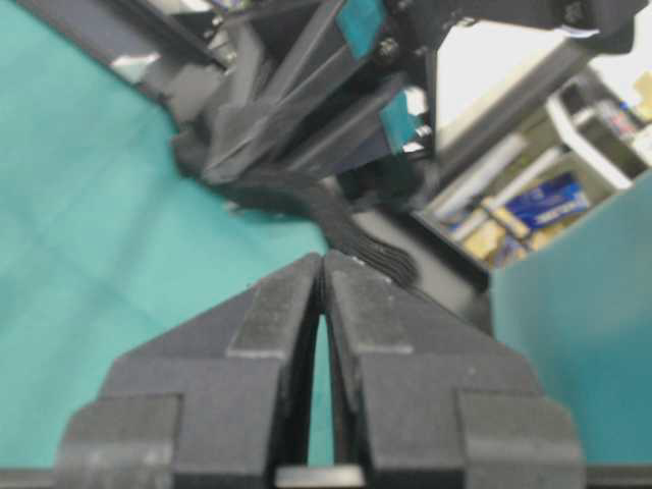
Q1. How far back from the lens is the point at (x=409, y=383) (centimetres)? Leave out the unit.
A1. 8

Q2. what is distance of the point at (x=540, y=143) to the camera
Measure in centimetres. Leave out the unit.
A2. 272

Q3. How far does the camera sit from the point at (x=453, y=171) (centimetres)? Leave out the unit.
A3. 272

